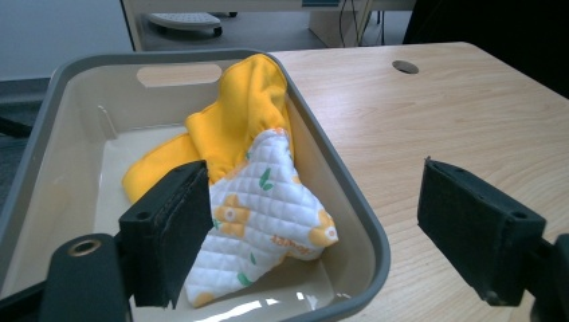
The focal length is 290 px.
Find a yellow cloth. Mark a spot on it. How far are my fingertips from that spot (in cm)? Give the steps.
Where the fingertips would meet: pixel (309, 180), depth ≈ 11.4 cm
Yellow cloth: pixel (247, 110), depth ≈ 22.6 cm
Forward = object depth − fingertip depth = 22.6 − 11.4 = 11.2 cm
Right of the fingertips ≈ -3.8 cm
Down from the fingertips ≈ -4.7 cm
Distance = √(forward² + right² + down²) = √(11.2² + (-3.8)² + (-4.7)²) = 12.7 cm
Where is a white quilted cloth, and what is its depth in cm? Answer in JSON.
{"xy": [273, 223], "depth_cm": 18.8}
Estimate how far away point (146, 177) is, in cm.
25.0
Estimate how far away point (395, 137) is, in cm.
37.8
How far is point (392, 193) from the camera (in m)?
0.31
